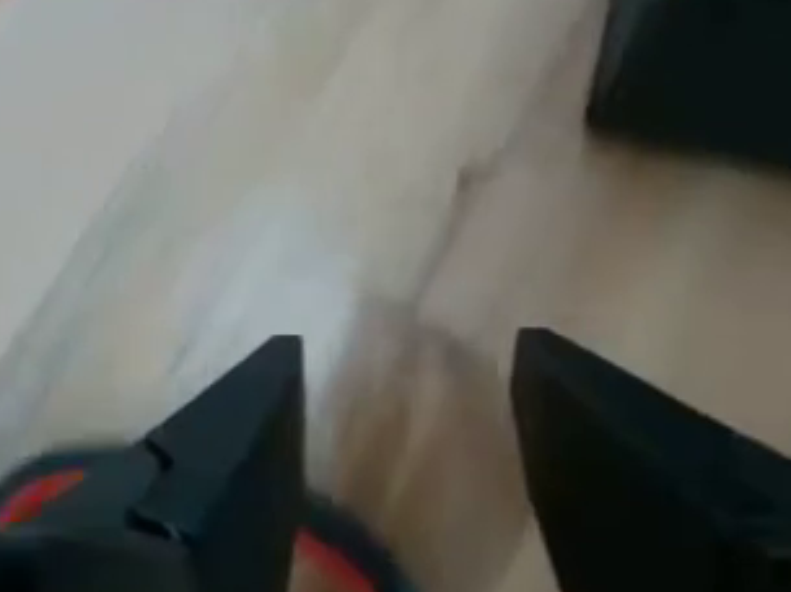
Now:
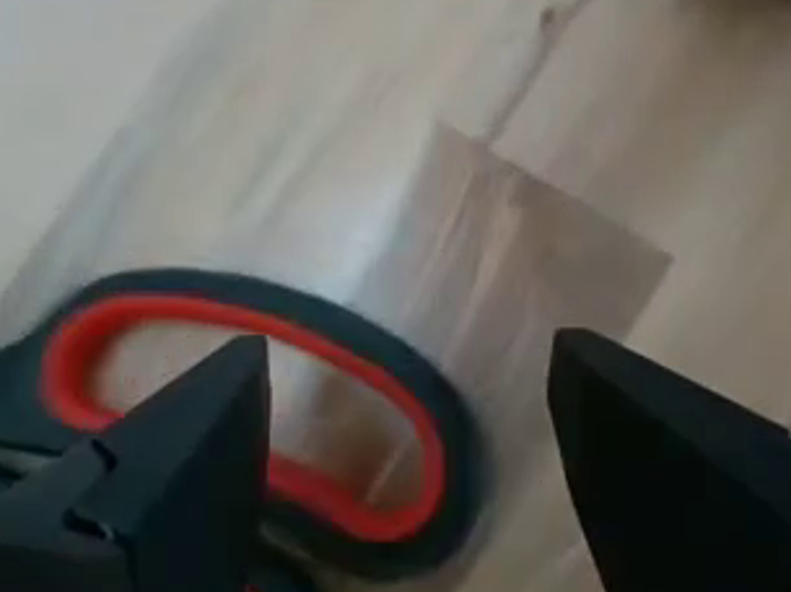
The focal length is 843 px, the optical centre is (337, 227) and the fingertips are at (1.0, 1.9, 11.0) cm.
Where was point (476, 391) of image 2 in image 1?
[410, 562]
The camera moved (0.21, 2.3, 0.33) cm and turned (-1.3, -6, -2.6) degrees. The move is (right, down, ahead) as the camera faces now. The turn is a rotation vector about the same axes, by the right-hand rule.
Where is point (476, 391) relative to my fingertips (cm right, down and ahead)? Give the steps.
In image 1: (410, 562)
Lens distortion: small
With the camera's turn undone = (410, 562) rotated by (1.3, 6, 2.6) degrees = (484, 549)
Shift in y = 549 - 391 = 158 px
Pixels from centre = 549 - 227 = 322 px
Depth = (focal length * move down - pixels from centre * move ahead) / shift = (843 * 2.3 - 322 * 0.33) / 158 = (1938.9 - 106.26) / 158 = 1832.64 / 158 = 11.6 cm
Right of the camera = (x - centre x) * depth / focal length = (476 - 337) * 11.6 / 843 = 1.9 cm
Down from the camera = (y - centre y) * depth / focal length = (391 - 227) * 11.6 / 843 = 2.3 cm
Offset = (right, down, depth) - fingertips = (1.9, 2.3, 11.6) - (1.0, 1.9, 11.0) = (0.9, 0.4, 0.6) cm
Would closing now pinch that exact spot? yes
